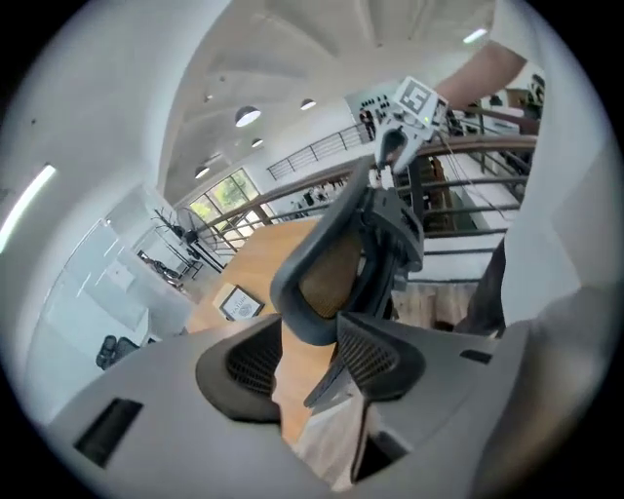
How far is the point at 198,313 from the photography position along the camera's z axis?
80.8cm

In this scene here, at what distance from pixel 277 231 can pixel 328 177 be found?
1.789ft

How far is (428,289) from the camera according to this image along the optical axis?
0.962 meters

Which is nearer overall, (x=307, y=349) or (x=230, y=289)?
(x=307, y=349)

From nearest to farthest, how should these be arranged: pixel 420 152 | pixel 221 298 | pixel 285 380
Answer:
pixel 285 380 < pixel 420 152 < pixel 221 298

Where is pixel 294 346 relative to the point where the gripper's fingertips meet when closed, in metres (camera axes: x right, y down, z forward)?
(-0.059, 0.288, 0.333)

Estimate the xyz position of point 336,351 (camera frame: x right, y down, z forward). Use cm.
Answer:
(8.4, 32.6, 39.6)

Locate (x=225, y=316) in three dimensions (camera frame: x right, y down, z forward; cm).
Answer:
(-41.3, 34.2, 62.4)

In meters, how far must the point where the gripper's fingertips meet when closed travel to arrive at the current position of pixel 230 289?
0.804

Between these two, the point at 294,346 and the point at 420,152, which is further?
the point at 420,152

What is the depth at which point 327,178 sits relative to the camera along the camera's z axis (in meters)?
0.848

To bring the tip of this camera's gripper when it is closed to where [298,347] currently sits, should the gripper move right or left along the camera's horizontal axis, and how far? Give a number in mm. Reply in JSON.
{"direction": "left", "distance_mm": 45}

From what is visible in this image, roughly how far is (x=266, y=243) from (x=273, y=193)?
1.365 feet

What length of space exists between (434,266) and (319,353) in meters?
1.126

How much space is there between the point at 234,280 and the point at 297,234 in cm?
51.7

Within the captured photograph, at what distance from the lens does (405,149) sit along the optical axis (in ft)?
0.830

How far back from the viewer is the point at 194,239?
1.725m

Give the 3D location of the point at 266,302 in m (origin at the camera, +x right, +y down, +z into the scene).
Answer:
(-0.200, 0.260, 0.641)

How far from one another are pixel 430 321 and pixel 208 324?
1453mm

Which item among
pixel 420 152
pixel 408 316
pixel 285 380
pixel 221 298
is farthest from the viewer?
pixel 408 316

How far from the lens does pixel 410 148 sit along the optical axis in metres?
0.242

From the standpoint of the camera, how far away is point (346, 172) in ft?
2.520

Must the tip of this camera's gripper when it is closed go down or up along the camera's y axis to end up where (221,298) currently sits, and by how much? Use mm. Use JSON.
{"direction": "down", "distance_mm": 238}

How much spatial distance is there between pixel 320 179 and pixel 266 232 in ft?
2.027

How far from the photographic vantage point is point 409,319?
0.901m

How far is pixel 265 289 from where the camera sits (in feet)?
2.319
